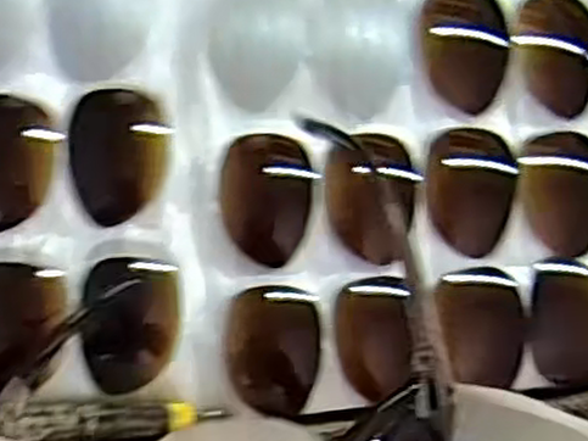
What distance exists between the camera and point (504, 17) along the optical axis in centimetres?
45.8

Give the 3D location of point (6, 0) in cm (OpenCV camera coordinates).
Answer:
(-12.9, -9.6, 40.7)

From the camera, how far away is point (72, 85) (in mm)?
409

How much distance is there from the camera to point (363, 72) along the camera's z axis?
439mm

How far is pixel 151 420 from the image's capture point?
39.5 cm

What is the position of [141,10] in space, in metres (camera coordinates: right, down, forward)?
(-0.071, -0.095, 0.422)

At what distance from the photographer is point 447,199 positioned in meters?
0.488

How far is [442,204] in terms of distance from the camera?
1.601 feet

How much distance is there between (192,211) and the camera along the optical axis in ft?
1.369

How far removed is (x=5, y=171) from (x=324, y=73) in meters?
0.159

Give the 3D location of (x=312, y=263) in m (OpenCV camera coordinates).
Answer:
(0.007, 0.021, 0.421)

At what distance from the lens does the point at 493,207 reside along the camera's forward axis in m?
0.475

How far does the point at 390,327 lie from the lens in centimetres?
47.3

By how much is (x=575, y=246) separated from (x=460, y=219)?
0.192ft

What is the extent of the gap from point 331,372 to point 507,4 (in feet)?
0.642
